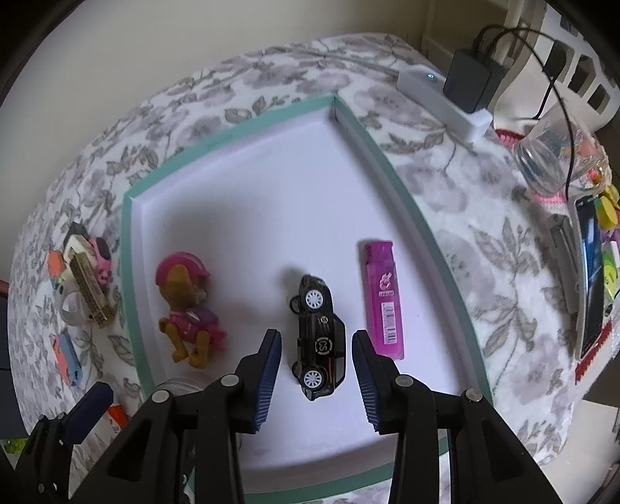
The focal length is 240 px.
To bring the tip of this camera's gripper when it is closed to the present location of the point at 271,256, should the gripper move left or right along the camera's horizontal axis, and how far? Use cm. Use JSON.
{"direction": "left", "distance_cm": 3.2}

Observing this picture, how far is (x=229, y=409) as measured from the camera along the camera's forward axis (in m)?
0.067

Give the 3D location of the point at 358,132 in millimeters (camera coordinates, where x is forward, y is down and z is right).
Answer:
(171, -117, 36)

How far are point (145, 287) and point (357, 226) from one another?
191 millimetres

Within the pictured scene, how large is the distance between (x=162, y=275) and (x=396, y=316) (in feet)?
0.517

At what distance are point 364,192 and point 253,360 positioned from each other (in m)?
0.146

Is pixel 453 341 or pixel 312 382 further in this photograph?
pixel 453 341

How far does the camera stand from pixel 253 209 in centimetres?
18.3

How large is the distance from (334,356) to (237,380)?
0.062 meters

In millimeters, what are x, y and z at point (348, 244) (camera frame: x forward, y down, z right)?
(169, -21, 25)

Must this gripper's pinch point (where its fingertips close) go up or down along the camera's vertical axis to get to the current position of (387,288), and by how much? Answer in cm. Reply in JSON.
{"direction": "up", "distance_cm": 2.7}

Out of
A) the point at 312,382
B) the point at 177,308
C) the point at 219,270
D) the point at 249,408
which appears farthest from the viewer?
the point at 219,270

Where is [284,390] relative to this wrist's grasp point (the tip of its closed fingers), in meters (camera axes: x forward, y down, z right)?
(0.020, 0.044, -0.022)

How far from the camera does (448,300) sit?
0.141m

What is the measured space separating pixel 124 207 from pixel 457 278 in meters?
0.303

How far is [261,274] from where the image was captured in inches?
6.68

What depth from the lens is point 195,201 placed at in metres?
0.192

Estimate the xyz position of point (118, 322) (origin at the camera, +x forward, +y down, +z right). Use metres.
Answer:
(0.177, 0.049, -0.197)

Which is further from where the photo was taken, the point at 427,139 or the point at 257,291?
the point at 427,139

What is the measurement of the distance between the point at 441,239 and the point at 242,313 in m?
0.160

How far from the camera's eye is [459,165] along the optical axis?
180mm

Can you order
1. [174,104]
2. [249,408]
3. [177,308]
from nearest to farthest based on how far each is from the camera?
[249,408], [177,308], [174,104]

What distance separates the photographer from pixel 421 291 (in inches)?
6.15

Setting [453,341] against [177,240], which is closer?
[453,341]

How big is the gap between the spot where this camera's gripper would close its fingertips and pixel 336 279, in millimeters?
49

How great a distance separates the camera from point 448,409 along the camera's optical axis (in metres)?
0.063

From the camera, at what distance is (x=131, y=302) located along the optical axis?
6.08 inches
